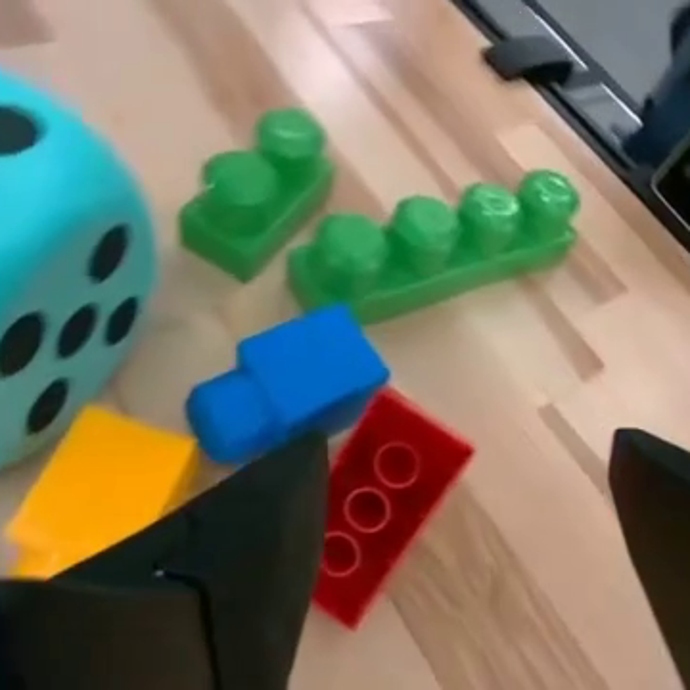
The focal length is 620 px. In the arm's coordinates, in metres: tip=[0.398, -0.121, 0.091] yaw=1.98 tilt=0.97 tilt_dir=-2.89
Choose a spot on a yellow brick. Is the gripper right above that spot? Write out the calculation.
Yellow brick: at (115, 478)
Going straight down, the gripper lands at: (394, 581)
Gap right in the picture: about -0.077 m
Gap up in the picture: about 0.017 m
Picture right, in the arm's axes = (cos(yaw), sin(yaw)) = (cos(1.98), sin(1.98)) = (-0.398, 0.917)
Picture up, in the arm's axes = (-sin(yaw), cos(yaw)) = (-0.917, -0.398)
Move = gap right * picture right + gap up * picture up = -0.077 * (-0.398, 0.917) + 0.017 * (-0.917, -0.398) = (0.015, -0.077) m
Goal = tip + move = (0.398, -0.121) + (0.015, -0.077) = (0.413, -0.198) m
Length of the move = sqrt(0.015^2 + (-0.077)^2) = 0.078 m
Lined up (within 0.02 m)? 0.078 >= 0.02, so no
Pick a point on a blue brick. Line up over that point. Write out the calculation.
Blue brick: at (311, 372)
Going straight down, the gripper lands at: (394, 581)
Gap right in the picture: about -0.030 m
Gap up in the picture: about 0.057 m
Picture right, in the arm's axes = (cos(yaw), sin(yaw)) = (cos(1.98), sin(1.98)) = (-0.398, 0.917)
Picture up, in the arm's axes = (-sin(yaw), cos(yaw)) = (-0.917, -0.398)
Move = gap right * picture right + gap up * picture up = -0.030 * (-0.398, 0.917) + 0.057 * (-0.917, -0.398) = (-0.040, -0.050) m
Goal = tip + move = (0.398, -0.121) + (-0.040, -0.050) = (0.358, -0.171) m
Length of the move = sqrt((-0.040)^2 + (-0.050)^2) = 0.064 m
Lined up already (within 0.02 m)? 0.064 >= 0.02, so no
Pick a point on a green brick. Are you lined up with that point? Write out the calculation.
Green brick: at (263, 192)
Going straight down, the gripper lands at: (394, 581)
Gap right in the picture: about -0.055 m
Gap up in the picture: about 0.122 m
Picture right, in the arm's axes = (cos(yaw), sin(yaw)) = (cos(1.98), sin(1.98)) = (-0.398, 0.917)
Picture up, in the arm's axes = (-sin(yaw), cos(yaw)) = (-0.917, -0.398)
Move = gap right * picture right + gap up * picture up = -0.055 * (-0.398, 0.917) + 0.122 * (-0.917, -0.398) = (-0.090, -0.099) m
Goal = tip + move = (0.398, -0.121) + (-0.090, -0.099) = (0.308, -0.220) m
Length of the move = sqrt((-0.090)^2 + (-0.099)^2) = 0.134 m
Lined up (within 0.02 m)? 0.134 >= 0.02, so no
